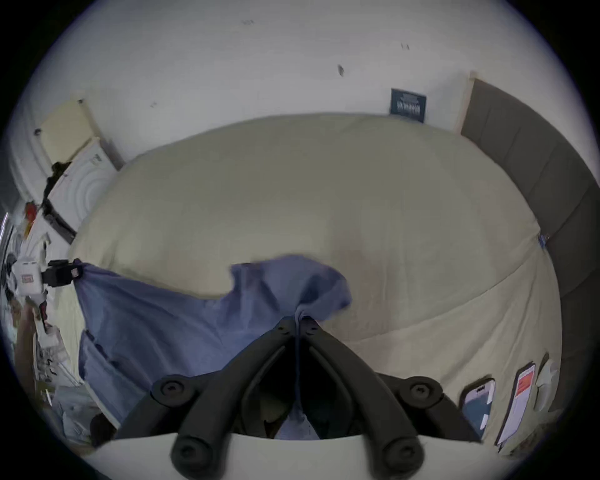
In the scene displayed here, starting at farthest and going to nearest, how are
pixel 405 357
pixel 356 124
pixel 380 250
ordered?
1. pixel 356 124
2. pixel 380 250
3. pixel 405 357

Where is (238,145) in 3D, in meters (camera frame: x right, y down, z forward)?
(-0.193, -0.299, 0.489)

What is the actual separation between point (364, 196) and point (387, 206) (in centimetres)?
4.4

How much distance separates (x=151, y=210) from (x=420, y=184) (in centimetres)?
65.7

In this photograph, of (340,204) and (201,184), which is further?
(201,184)

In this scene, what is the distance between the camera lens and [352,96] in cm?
57.1

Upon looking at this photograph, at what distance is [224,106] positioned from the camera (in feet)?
2.073

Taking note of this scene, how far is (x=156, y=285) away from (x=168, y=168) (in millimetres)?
499

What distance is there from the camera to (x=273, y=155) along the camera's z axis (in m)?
0.415

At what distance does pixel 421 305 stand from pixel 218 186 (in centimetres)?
44.2

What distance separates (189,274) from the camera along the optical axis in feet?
0.816

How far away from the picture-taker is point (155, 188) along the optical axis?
1.424 feet

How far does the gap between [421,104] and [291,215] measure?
2.720 ft

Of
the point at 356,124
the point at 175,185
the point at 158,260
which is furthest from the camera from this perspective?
the point at 356,124

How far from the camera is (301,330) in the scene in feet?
0.273

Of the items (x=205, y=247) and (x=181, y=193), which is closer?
(x=205, y=247)

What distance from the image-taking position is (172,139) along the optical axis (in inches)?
29.69

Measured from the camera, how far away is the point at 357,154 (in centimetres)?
37.6

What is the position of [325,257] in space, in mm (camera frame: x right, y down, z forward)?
(35, 24, 241)

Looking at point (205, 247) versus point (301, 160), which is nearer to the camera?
point (205, 247)

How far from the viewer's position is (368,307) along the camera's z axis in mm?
198

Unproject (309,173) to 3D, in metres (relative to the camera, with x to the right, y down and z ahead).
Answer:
(0.019, -0.138, 0.349)

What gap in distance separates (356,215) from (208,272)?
0.819 ft
